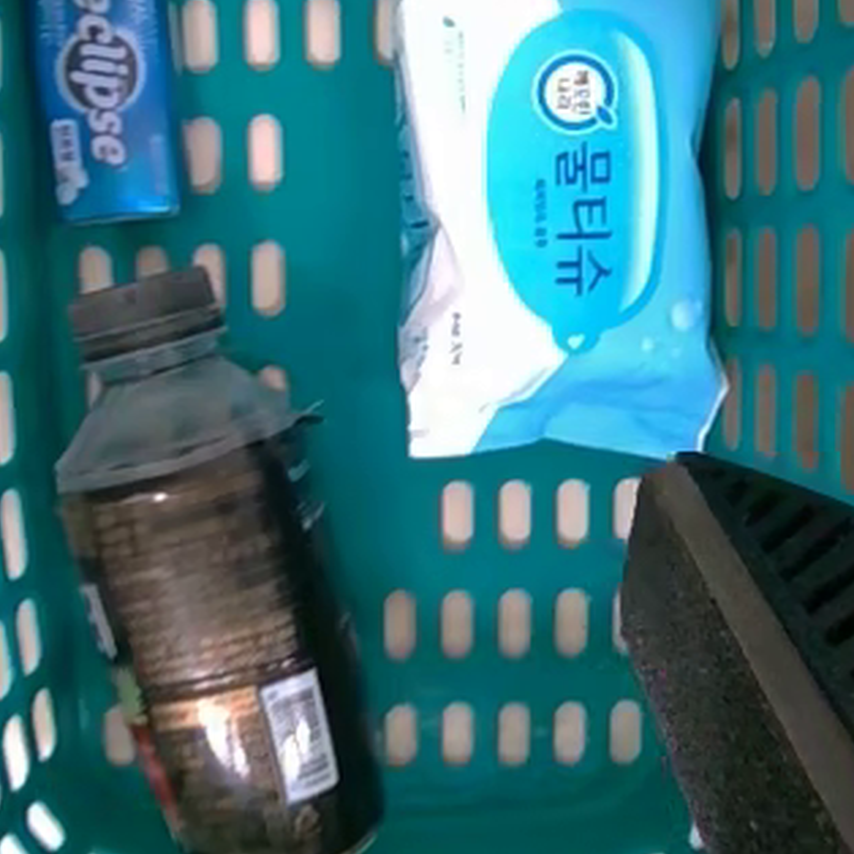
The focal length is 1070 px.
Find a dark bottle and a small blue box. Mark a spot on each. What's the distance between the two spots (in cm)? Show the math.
Dark bottle: at (224, 599), depth ~ 26.9 cm
Small blue box: at (101, 82), depth ~ 29.8 cm
Offset in the image plane ~ 14.4 cm
Depth offset = 29.8 - 26.9 = 2.9 cm
Distance = sqrt(offset in the image plane**2 + depth offset**2) = sqrt(14.4**2 + 2.9**2) = 14.7 cm
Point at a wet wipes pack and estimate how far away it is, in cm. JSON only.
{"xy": [569, 178], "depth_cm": 26.5}
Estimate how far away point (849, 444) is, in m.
0.235
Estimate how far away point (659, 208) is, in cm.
26.5
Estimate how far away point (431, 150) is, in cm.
27.2
